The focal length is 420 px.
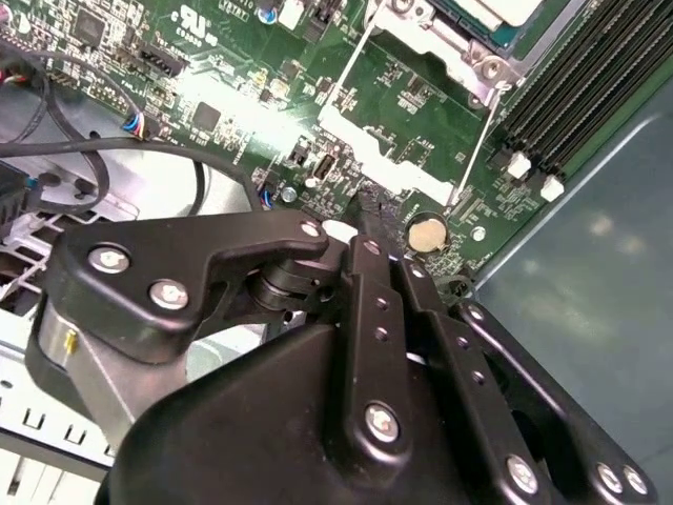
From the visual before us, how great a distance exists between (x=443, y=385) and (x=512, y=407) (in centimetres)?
3.2

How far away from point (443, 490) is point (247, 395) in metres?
0.03

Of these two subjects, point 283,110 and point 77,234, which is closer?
point 77,234

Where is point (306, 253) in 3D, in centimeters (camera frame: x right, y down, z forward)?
(-0.7, 0.1, 10.9)

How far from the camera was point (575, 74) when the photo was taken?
176 millimetres

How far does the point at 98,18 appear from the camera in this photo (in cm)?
17.5

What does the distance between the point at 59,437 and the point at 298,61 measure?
20.3cm

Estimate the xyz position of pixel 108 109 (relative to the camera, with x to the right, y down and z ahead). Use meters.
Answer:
(-0.107, -0.066, 0.196)

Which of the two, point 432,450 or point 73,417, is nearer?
point 432,450

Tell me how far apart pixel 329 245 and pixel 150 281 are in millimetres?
60

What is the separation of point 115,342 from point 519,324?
18.5cm

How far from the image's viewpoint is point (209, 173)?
0.732 feet

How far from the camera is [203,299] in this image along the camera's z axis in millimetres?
74

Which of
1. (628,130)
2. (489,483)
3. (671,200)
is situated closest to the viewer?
(489,483)

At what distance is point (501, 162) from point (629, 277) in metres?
0.08

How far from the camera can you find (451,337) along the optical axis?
0.309 ft

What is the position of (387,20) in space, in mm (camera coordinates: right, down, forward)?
(21, -92, 166)

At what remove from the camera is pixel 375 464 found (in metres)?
0.06

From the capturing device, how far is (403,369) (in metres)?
0.08

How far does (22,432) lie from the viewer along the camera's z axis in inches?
7.51

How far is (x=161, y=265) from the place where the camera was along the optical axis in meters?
0.07

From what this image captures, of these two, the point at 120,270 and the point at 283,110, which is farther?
the point at 283,110

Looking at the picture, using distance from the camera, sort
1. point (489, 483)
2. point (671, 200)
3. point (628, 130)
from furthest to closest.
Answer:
point (628, 130) → point (671, 200) → point (489, 483)
